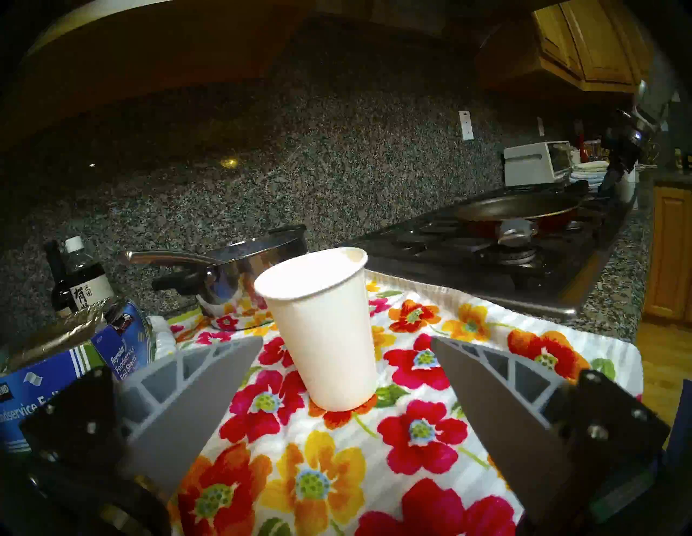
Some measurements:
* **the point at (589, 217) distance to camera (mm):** 386
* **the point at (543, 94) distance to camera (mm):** 1089
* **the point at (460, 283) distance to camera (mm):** 329
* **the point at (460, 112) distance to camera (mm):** 930
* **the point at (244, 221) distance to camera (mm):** 589
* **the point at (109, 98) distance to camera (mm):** 394
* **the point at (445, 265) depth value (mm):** 384
